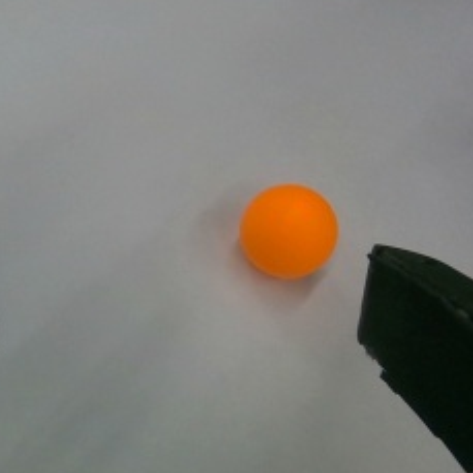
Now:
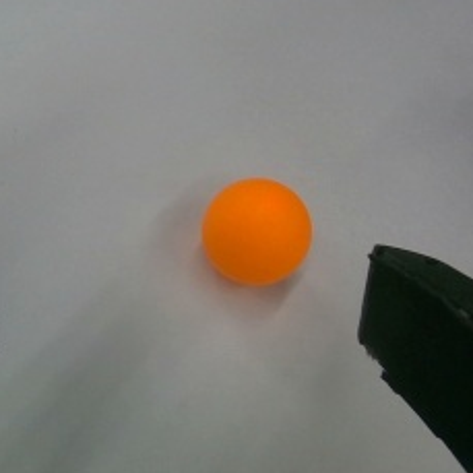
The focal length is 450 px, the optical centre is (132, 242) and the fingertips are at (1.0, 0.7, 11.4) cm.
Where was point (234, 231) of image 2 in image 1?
[269, 230]
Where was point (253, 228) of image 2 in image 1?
[286, 227]
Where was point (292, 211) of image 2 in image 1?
[320, 214]
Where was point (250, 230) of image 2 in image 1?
[284, 229]
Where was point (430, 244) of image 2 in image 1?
[441, 248]
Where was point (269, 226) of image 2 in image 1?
[299, 227]
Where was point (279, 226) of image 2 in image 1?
[308, 227]
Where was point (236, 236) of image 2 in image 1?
[271, 234]
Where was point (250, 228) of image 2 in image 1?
[284, 227]
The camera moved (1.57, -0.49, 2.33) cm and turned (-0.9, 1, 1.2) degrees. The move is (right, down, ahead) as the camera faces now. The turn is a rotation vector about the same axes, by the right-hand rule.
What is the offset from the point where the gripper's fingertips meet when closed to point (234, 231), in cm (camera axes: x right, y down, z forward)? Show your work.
Same point in image 1: (269, 230)
Lens distortion: small
Without the rotation = (269, 230) rotated by (0.9, -1, -1.2) degrees = (260, 220)
Disparity in x = 260 - 234 = 26 px
Pixels from centre = 260 - 132 = 128 px
Depth = (focal length * move right - pixels from centre * move ahead) / disparity = (450 * 1.57 - 128 * 2.33) / 26 = (706.5 - 298.24) / 26 = 408.26 / 26 = 15.7 cm
Right of the camera = (x - centre x) * depth / focal length = (234 - 132) * 15.7 / 450 = 3.6 cm
Down from the camera = (y - centre y) * depth / focal length = (231 - 242) * 15.7 / 450 = -0.4 cm
Offset = (right, down, depth) - fingertips = (3.6, -0.4, 15.7) - (1.0, 0.7, 11.4) = (2.6, -1.1, 4.3) cm
If I closed now, would that point be between the fingertips? no
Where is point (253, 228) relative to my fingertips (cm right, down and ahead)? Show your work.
Same point in image 1: (286, 227)
Lens distortion: small
Without the rotation = (286, 227) rotated by (0.9, -1, -1.2) degrees = (277, 217)
Disparity in x = 277 - 253 = 24 px
Pixels from centre = 277 - 132 = 145 px
Depth = (focal length * move right - pixels from centre * move ahead) / disparity = (450 * 1.57 - 145 * 2.33) / 24 = (706.5 - 337.85) / 24 = 368.65 / 24 = 15.4 cm
Right of the camera = (x - centre x) * depth / focal length = (253 - 132) * 15.4 / 450 = 4.1 cm
Down from the camera = (y - centre y) * depth / focal length = (228 - 242) * 15.4 / 450 = -0.5 cm
Offset = (right, down, depth) - fingertips = (4.1, -0.5, 15.4) - (1.0, 0.7, 11.4) = (3.1, -1.2, 4.0) cm
If I closed now, would that point be between the fingertips? no
